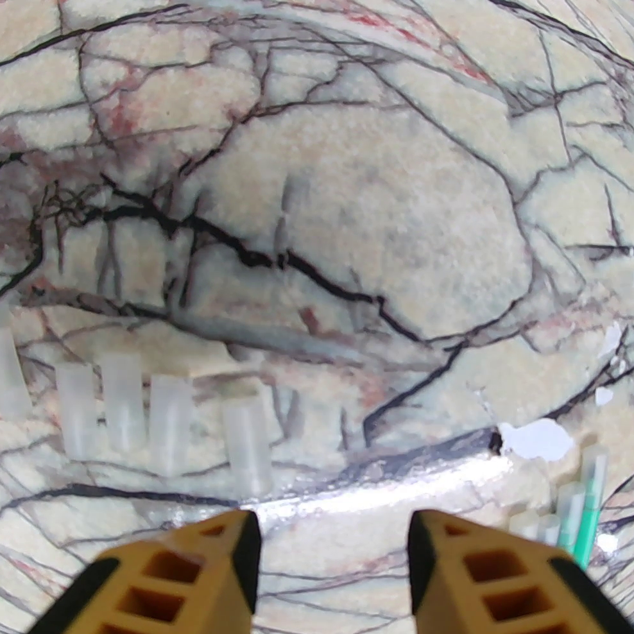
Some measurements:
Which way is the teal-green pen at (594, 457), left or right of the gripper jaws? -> Right.
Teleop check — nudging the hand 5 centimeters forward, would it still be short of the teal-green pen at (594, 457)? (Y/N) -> Y.
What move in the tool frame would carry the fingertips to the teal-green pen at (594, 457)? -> Right by 14.1 centimeters, down by 6.5 centimeters, forward by 6.0 centimeters.
